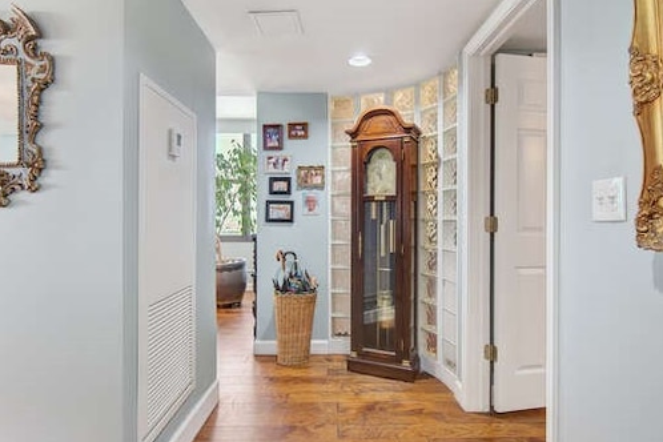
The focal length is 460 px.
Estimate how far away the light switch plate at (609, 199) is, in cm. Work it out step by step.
Edge pixels: (609, 177), (609, 222)
Real span ≈ 13.7 cm
Span in pixels = 222 − 177 = 45 px
Depth = focal length × real span ÷ span in pixels = 460 × 13.7 ÷ 45 = 140.0 cm
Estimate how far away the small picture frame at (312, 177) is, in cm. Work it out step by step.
Edge pixels: (296, 177), (325, 177)
Real span ≈ 25.4 cm
Span in pixels = 325 − 296 = 29 px
Depth = focal length × real span ÷ span in pixels = 460 × 25.4 ÷ 29 = 402.9 cm
